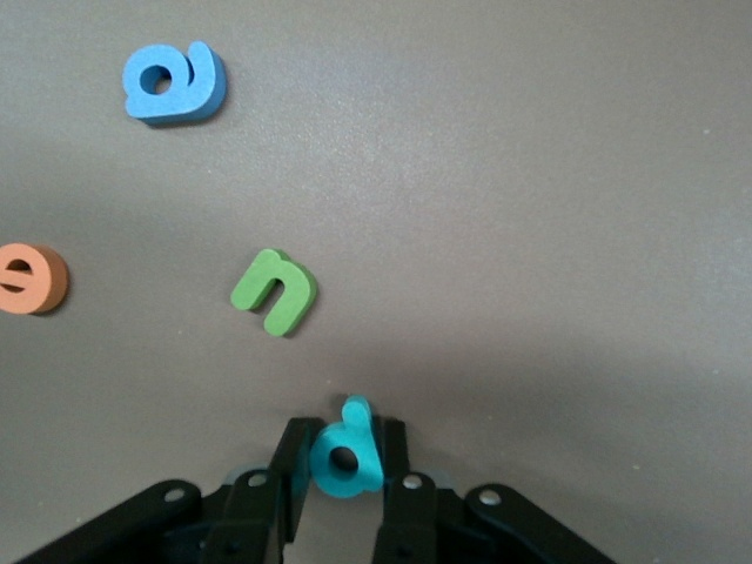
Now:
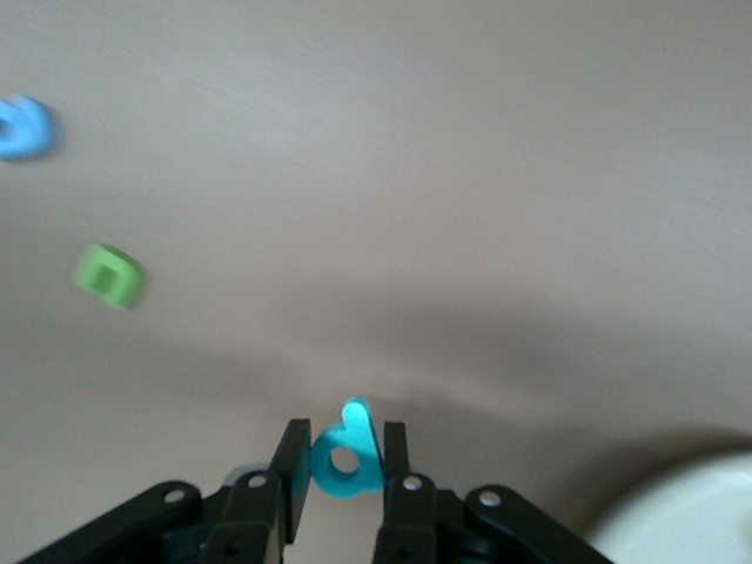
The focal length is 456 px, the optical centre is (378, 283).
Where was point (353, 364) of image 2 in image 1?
[607, 444]
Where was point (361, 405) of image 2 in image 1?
moved
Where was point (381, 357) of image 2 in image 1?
[651, 437]
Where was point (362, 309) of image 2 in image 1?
[630, 363]
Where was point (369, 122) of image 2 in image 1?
[665, 94]
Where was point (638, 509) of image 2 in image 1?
out of view
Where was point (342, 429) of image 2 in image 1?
moved
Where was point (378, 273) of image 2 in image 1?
[660, 311]
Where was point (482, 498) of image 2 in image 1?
on the gripper
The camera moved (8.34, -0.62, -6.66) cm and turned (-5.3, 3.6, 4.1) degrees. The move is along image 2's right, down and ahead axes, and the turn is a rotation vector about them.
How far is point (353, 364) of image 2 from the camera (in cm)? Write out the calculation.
Match in image 1: (607, 444)
Lens distortion: small
With the camera's turn undone = (607, 444) rotated by (5.3, -3.6, -4.1) degrees = (576, 379)
Parallax in x = 576 − 353 = 223 px
Pixels from centre = 576 − 378 = 198 px
Depth = (focal length × move right − pixels from centre × move ahead) ÷ parallax = (456 × 8.34 − 198 × (-6.66)) ÷ 223 = (3803.04 − (-1318.68)) ÷ 223 = 5121.72 ÷ 223 = 23.0 cm
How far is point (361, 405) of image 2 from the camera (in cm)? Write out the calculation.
Match in image 1: it moved, so can't triangulate
Depth by eye ≈ 14.4 cm
